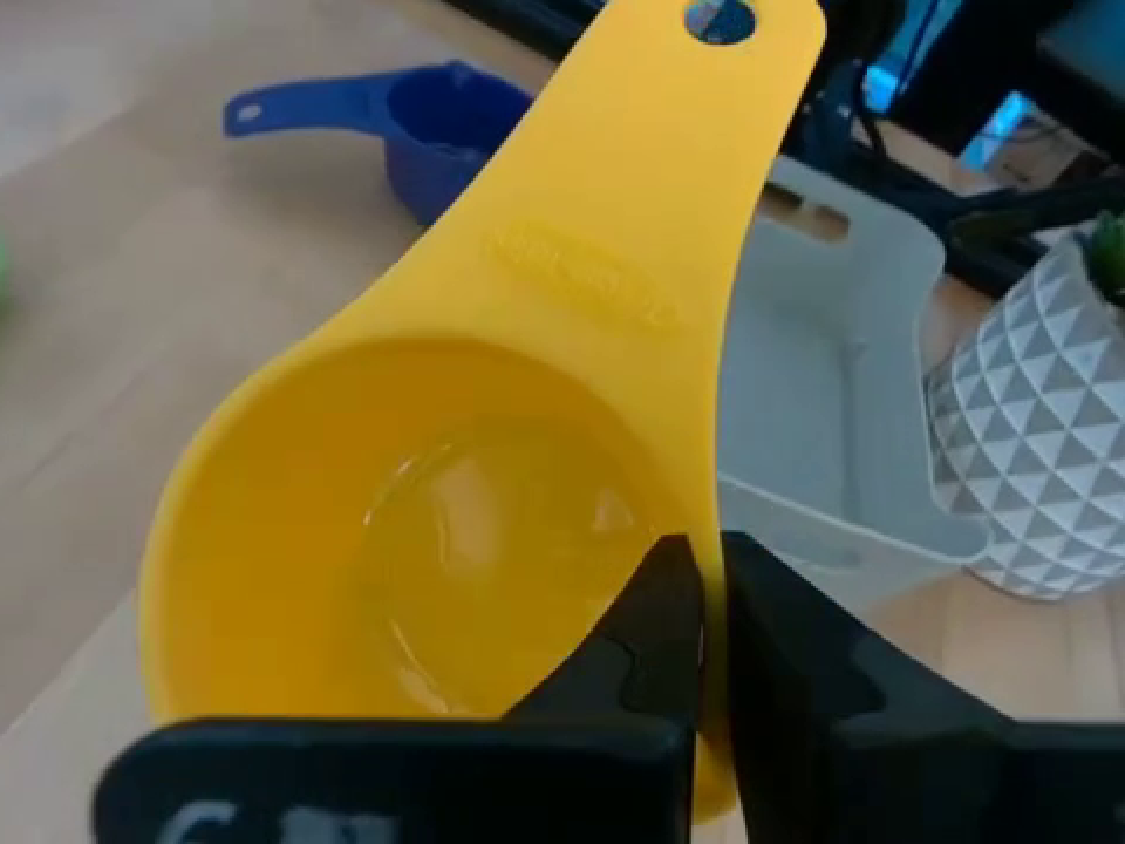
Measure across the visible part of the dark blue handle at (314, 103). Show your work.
Physical span ≈ 6.5 cm
Opposite edges: (228, 103), (385, 103)
Span in the image = 385 − 228 = 157 px
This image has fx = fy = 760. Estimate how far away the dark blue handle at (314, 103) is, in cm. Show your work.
Distance from the camera = focal length × physical span ÷ span in the image = 760 × 6.5 ÷ 157 = 31.5 cm
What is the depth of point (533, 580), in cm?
13.1
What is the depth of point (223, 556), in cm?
11.0
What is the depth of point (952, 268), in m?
0.503
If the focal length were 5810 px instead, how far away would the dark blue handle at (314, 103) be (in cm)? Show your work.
Distance from the camera = focal length × physical span ÷ span in the image = 5810 × 6.5 ÷ 157 = 240.5 cm
